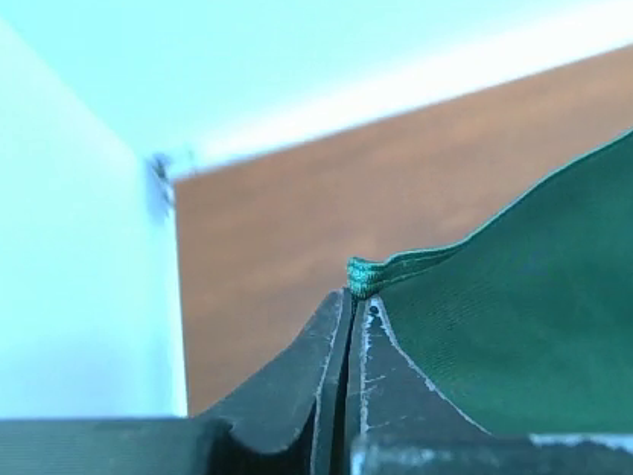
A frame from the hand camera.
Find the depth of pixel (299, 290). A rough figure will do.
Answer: Looking through the camera, pixel (299, 290) is about 24 in away.
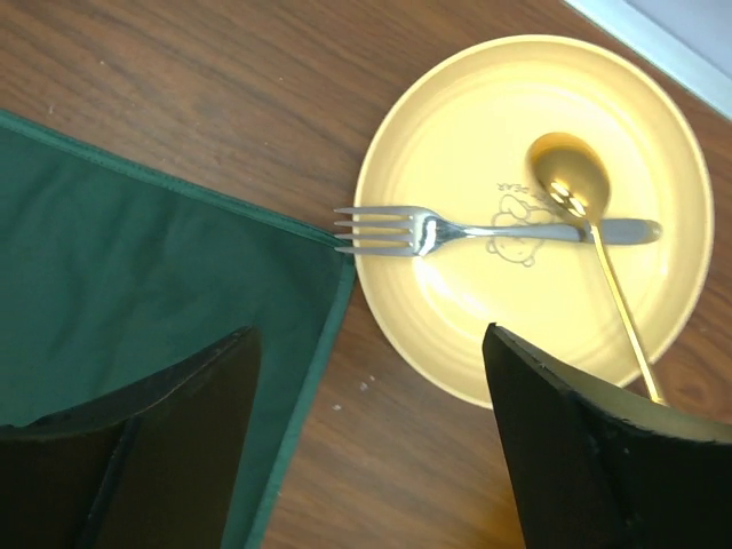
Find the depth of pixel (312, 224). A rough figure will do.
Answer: Looking through the camera, pixel (312, 224) is about 10 in away.
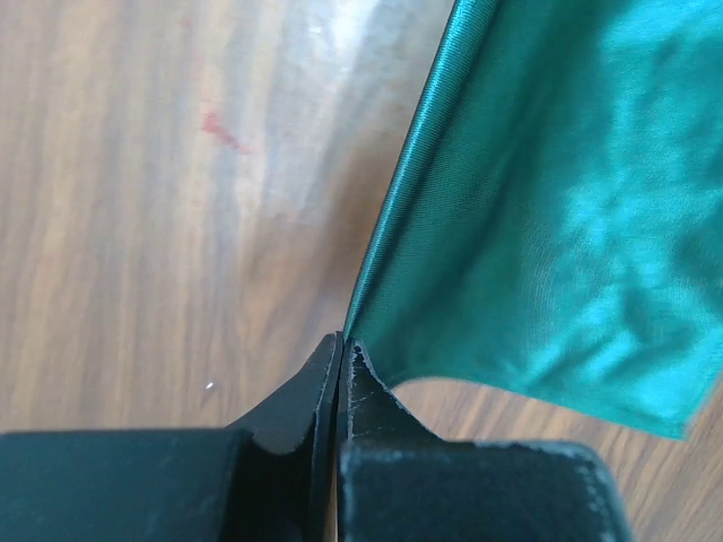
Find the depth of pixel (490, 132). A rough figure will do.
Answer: Looking through the camera, pixel (490, 132) is about 8 in away.
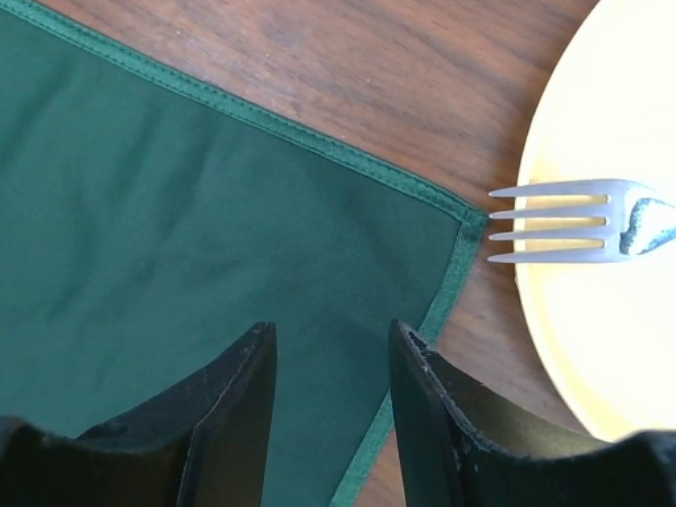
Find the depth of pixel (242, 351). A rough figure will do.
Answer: Looking through the camera, pixel (242, 351) is about 5 in away.
